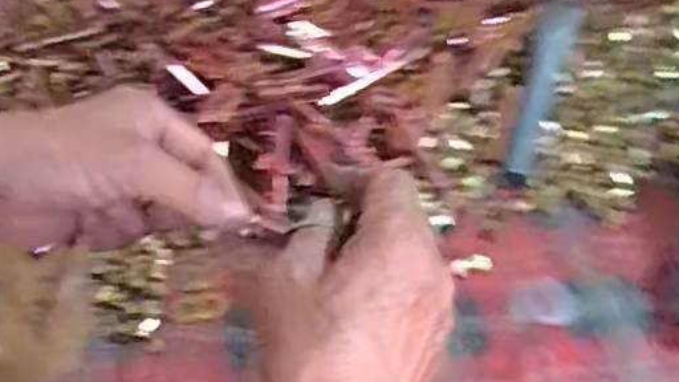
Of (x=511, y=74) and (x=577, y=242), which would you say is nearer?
(x=577, y=242)

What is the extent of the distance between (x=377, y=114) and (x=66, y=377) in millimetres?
317

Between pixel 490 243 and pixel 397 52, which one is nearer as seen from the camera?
pixel 490 243

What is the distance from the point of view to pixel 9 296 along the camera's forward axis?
56.2 cm

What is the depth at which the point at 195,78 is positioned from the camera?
25.24 inches

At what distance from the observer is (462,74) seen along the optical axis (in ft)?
2.33

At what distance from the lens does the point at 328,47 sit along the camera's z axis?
0.67m

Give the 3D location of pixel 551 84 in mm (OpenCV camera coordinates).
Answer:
(191, -96, 693)

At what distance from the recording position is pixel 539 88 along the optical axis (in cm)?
68.7

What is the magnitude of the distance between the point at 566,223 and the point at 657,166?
100 millimetres

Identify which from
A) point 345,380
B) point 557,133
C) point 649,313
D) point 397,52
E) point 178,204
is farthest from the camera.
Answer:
point 397,52

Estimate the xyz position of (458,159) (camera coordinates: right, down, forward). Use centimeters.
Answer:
(10.0, -2.6, 65.1)

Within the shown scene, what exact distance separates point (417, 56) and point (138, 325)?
0.38m

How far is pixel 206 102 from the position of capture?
64.9 cm

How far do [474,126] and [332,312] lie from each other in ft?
1.40

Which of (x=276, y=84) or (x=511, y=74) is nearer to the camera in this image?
(x=276, y=84)

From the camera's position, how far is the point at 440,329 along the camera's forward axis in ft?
0.99

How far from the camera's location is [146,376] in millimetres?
505

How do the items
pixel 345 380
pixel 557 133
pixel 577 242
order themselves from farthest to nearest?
pixel 557 133 → pixel 577 242 → pixel 345 380

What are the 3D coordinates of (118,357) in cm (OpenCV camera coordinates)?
(-14.6, 11.0, 51.5)

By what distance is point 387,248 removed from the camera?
286mm

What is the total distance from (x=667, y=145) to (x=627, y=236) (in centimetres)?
10.5

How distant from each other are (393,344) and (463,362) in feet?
0.76
